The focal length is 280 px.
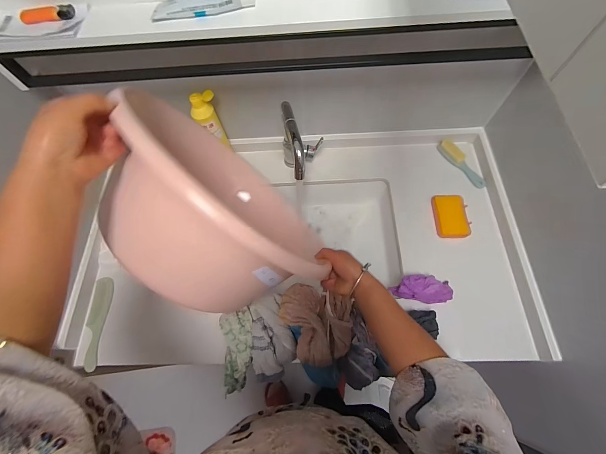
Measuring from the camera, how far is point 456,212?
69.2 centimetres

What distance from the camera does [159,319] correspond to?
78.3cm

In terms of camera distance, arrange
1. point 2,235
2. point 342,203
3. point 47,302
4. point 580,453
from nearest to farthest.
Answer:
point 2,235 → point 47,302 → point 580,453 → point 342,203

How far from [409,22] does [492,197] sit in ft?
1.588

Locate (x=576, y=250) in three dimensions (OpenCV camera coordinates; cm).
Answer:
(51.1, 4.4, 51.9)

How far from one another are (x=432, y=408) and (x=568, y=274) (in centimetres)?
41.9

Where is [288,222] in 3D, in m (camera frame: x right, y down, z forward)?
(-0.042, -0.012, 0.792)

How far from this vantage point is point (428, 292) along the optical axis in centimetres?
59.6

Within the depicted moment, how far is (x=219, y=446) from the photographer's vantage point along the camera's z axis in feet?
0.965

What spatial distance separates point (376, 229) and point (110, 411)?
0.692m

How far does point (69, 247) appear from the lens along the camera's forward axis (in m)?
0.304

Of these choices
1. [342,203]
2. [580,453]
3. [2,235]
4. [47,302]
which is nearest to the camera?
[2,235]

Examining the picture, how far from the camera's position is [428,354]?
37.9 centimetres

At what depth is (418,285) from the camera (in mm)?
603

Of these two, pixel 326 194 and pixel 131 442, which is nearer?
pixel 131 442

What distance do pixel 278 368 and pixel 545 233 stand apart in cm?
61.5

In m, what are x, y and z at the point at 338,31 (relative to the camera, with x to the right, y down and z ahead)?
(0.057, -0.319, 0.453)

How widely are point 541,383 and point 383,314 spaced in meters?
0.424

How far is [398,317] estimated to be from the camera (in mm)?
419

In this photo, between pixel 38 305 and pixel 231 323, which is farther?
pixel 231 323

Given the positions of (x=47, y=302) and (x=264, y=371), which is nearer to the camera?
(x=47, y=302)

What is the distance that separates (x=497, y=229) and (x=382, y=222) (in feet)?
0.918

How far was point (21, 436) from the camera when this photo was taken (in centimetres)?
21.0
